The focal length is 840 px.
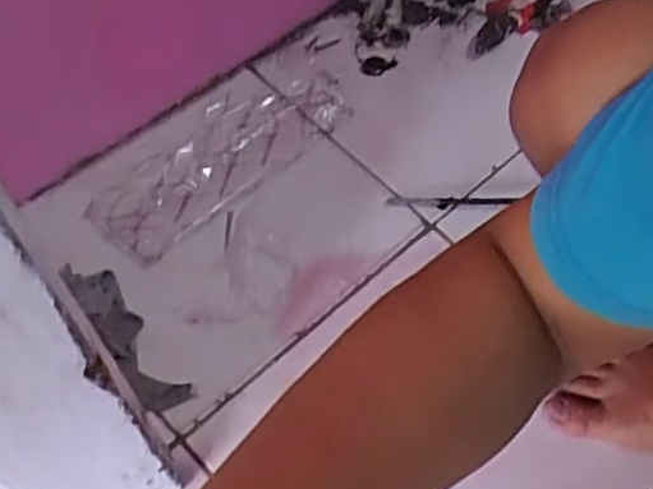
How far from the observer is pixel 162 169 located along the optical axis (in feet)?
2.715

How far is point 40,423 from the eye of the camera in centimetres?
46.7

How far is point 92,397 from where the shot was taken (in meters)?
0.474

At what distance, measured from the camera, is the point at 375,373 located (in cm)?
34.6

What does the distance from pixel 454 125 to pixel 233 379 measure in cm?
34.5

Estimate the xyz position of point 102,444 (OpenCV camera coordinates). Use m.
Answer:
(-0.138, 0.124, 0.538)

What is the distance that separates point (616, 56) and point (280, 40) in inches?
23.66

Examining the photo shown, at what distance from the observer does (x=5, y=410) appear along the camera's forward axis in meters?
0.436

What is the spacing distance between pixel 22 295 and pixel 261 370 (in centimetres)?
39.5

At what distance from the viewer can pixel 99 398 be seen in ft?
1.578

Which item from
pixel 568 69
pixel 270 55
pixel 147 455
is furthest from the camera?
pixel 270 55

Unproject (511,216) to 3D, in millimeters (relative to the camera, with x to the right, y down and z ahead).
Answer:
(89, -13, 395)

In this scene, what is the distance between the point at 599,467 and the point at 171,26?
1.844ft

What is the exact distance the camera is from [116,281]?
779 mm

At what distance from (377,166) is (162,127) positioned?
22.1 cm

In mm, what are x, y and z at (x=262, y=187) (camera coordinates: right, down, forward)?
(-63, -57, 831)

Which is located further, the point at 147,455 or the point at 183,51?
the point at 183,51

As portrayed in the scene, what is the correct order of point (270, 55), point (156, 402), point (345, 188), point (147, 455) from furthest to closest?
point (270, 55), point (345, 188), point (156, 402), point (147, 455)

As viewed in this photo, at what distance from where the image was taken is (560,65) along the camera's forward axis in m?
0.426

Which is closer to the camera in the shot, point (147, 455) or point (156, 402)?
point (147, 455)

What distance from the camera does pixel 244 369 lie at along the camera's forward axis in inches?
29.13

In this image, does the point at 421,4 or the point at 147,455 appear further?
the point at 421,4

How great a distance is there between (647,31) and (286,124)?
0.487 meters
